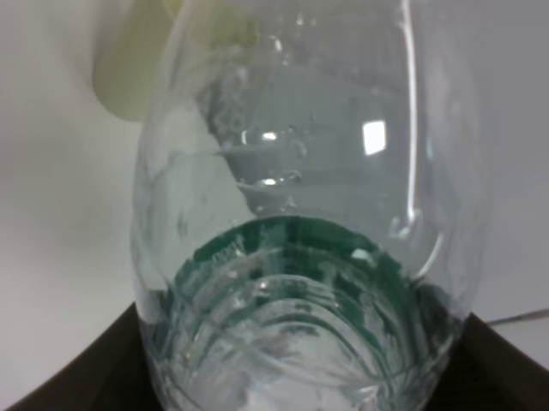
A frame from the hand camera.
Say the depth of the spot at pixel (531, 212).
395 mm
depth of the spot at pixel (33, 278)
293 mm
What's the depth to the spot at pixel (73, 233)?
319 mm
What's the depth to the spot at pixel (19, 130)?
319 mm
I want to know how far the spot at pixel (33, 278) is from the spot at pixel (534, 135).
340 mm
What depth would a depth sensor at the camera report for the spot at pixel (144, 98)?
356 mm
